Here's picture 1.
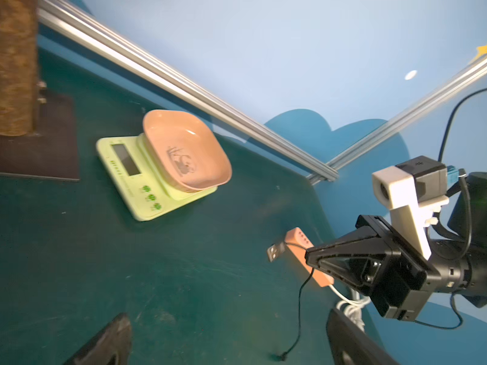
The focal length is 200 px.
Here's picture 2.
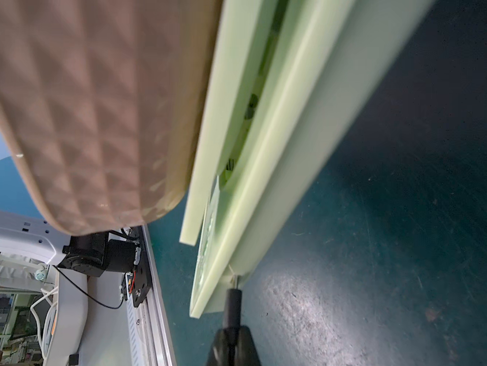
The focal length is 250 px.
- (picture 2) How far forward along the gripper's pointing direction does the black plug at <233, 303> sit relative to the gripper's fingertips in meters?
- 0.007m
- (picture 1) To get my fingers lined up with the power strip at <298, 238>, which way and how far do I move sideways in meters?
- 0.165m to the right
